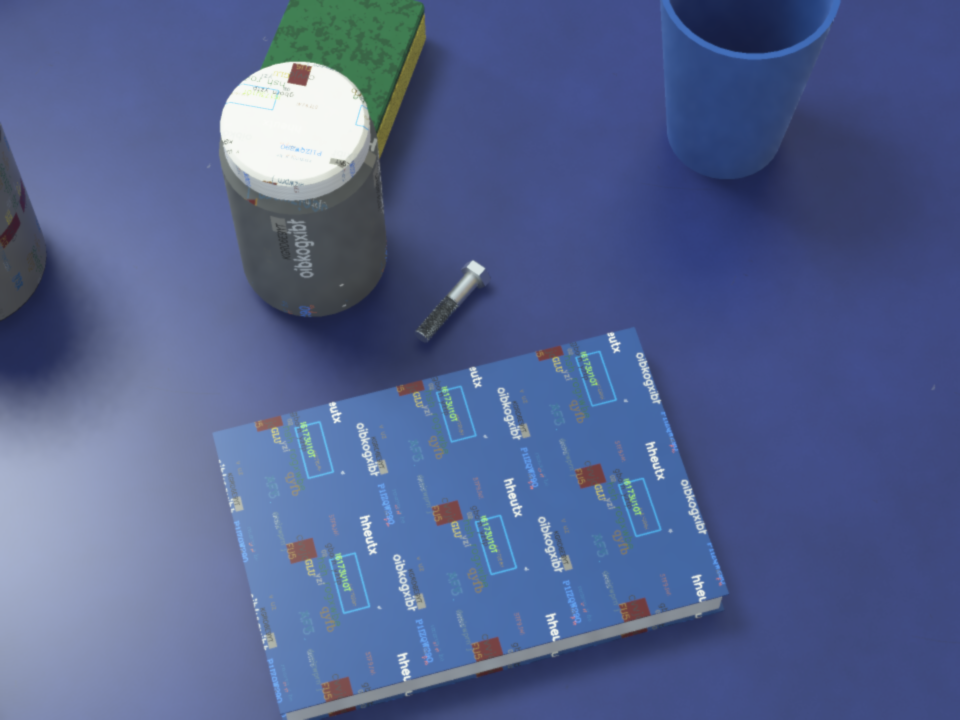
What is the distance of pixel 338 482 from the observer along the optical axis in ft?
2.950

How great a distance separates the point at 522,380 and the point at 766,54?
6.97 inches

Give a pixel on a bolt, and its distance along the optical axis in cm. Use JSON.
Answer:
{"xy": [453, 299], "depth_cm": 95.2}

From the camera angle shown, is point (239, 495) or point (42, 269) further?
point (42, 269)

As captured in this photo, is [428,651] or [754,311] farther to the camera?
[754,311]

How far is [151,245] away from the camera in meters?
0.978

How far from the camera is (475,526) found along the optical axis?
0.889 metres

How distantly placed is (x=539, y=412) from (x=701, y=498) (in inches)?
3.19

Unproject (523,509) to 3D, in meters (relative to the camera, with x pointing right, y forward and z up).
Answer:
(0.019, 0.893, -0.064)

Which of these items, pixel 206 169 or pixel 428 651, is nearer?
pixel 428 651

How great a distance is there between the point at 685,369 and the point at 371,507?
0.528 ft

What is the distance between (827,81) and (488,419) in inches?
10.05

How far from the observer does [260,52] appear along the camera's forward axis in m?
1.028

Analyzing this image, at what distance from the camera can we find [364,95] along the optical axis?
0.981 metres

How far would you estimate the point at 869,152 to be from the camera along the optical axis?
99.9 centimetres

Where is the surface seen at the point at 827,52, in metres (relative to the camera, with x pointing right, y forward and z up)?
(0.171, 1.026, 0.152)

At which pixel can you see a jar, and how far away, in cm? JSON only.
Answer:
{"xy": [304, 188], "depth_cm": 86.0}

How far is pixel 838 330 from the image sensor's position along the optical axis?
3.133 feet

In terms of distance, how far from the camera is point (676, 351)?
3.118 ft
